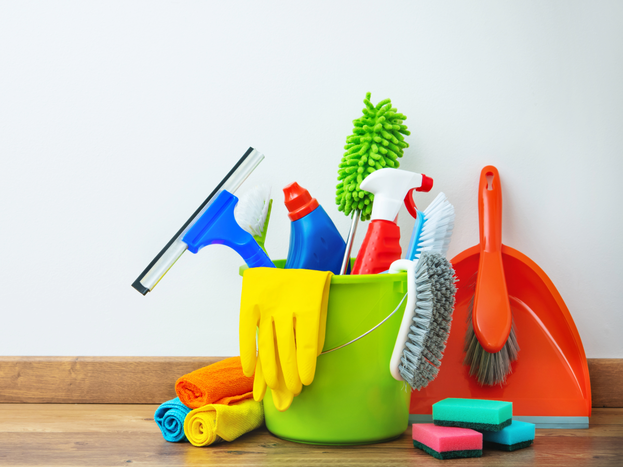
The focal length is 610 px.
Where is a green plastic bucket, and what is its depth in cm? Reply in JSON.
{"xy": [351, 370], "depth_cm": 73.1}
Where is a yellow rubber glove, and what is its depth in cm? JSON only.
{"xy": [282, 329], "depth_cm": 71.5}
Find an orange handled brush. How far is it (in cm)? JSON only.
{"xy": [489, 292], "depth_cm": 86.2}
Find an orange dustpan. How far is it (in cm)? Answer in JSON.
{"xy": [539, 341], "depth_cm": 87.9}
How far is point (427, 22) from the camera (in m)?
0.960
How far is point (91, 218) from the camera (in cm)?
97.1
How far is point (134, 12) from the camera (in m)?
0.976
